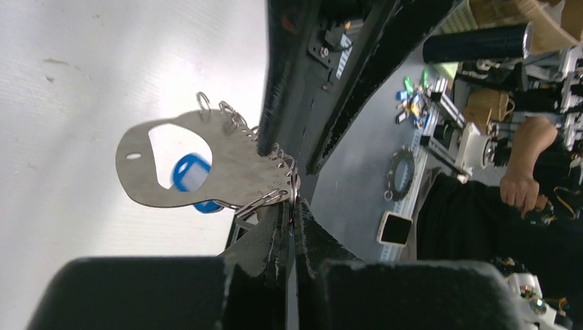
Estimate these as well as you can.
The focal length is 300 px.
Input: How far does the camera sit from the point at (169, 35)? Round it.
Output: 33 centimetres
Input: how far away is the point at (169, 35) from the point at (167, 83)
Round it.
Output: 5 centimetres
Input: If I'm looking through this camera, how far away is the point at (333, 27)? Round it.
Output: 49 centimetres
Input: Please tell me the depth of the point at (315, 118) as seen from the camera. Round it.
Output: 51 centimetres
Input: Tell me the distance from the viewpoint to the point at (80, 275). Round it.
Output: 3 centimetres
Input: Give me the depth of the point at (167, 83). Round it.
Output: 33 centimetres
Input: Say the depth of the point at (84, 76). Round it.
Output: 28 centimetres
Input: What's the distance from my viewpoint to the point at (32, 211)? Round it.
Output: 27 centimetres
